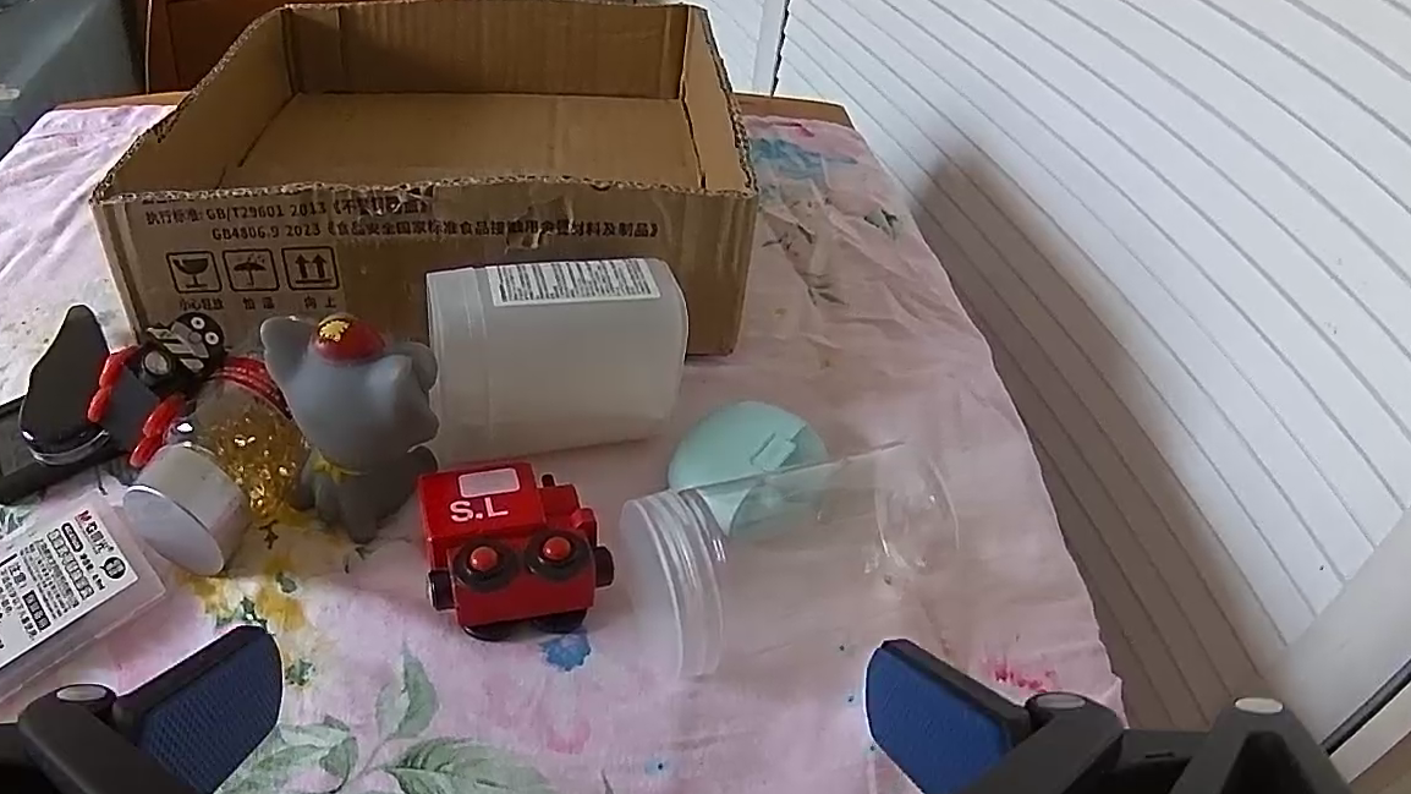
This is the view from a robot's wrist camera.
**Question:** Planning a pinch grasp on the red toy train: how wide is it? Use millimeters.
**Answer:** Around 50 mm across.

**Question:** Calculate the distance from the white bottle located at [556, 350] to the jar located at [224, 471]. Use millimeters.
**Answer:** 112 mm

**Question:** Measure the width of the white bottle located at [556, 350] from the image. Use millimeters.
**Answer:** It's about 82 mm across.

**Question:** Which is the more faraway one, the box or the grey figurine?
**Answer:** That would be the box.

